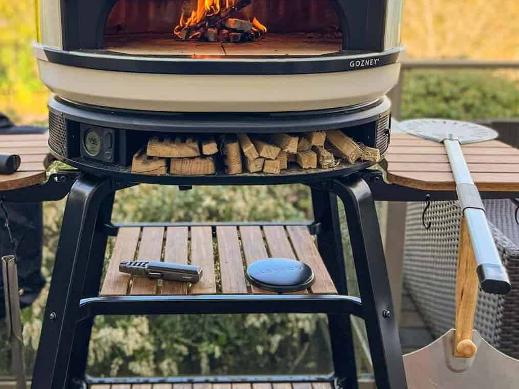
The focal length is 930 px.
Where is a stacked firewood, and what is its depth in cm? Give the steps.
Position in the image: (251, 153)
Endpoints: (132, 159), (378, 150)
Span in the image = sqrt((378 - 132)^2 + (159 - 150)^2) = 246 px
True span ≈ 45.5 cm
Depth = focal length * true span / span in the image = 930 * 45.5 / 246 = 172.0 cm
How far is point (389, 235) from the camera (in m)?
2.364
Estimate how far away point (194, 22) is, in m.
1.900
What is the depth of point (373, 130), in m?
1.822
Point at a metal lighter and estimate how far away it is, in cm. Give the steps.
Position in the image: (163, 270)
Endpoints: (119, 266), (201, 274)
Span in the image = sqrt((201 - 119)^2 + (274 - 266)^2) = 82 px
True span ≈ 17.1 cm
Depth = focal length * true span / span in the image = 930 * 17.1 / 82 = 193.9 cm
